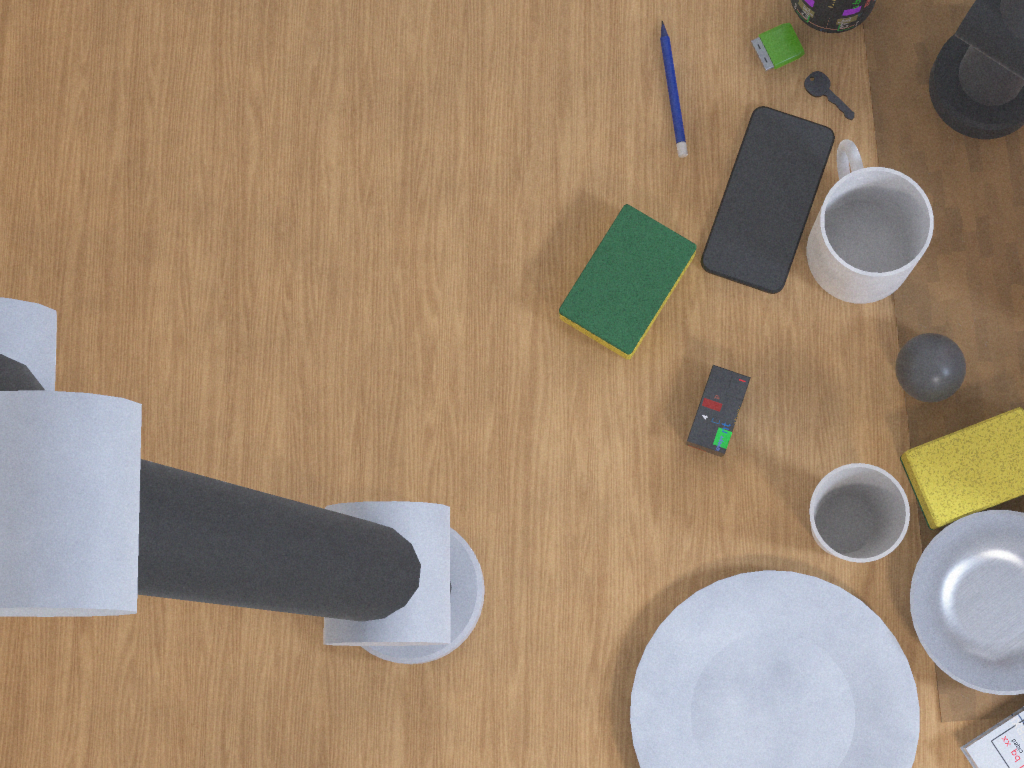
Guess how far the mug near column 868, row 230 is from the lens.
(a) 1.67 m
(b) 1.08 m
(a)
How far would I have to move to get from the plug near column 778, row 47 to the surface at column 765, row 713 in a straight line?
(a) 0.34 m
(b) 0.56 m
(b)
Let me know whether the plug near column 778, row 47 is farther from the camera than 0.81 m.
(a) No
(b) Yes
(b)
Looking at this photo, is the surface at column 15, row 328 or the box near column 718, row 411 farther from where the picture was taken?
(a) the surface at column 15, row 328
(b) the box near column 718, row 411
(b)
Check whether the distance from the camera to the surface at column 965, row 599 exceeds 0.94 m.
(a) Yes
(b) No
(a)
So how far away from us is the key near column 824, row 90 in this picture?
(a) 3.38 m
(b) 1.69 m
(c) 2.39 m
(b)
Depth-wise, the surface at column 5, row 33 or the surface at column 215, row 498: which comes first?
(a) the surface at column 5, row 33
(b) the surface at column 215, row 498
(b)
